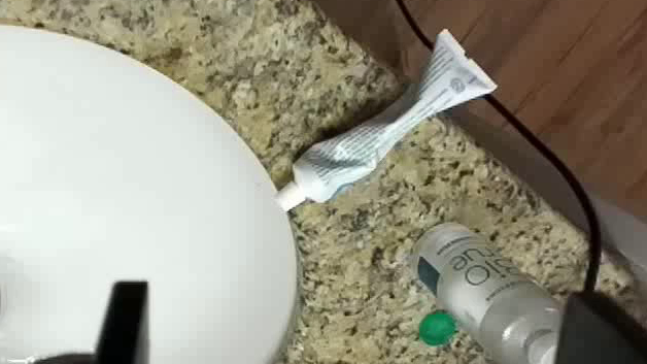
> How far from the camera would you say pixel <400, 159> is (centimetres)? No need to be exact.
Roughly 57 cm
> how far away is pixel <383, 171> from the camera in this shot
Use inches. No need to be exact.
Roughly 22 in
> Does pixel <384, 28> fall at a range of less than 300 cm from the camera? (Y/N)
Y
